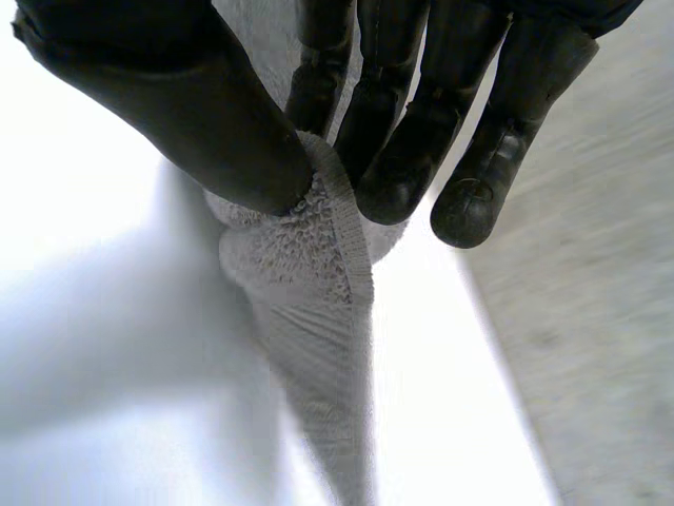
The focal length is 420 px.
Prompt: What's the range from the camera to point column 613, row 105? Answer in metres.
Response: 0.543 m

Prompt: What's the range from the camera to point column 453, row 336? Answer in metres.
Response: 0.528 m

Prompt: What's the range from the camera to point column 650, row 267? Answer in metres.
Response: 0.506 m

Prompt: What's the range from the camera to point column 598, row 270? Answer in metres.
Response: 0.539 m

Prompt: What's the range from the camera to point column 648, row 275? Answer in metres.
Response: 0.506 m

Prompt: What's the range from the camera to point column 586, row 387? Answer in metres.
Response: 0.538 m

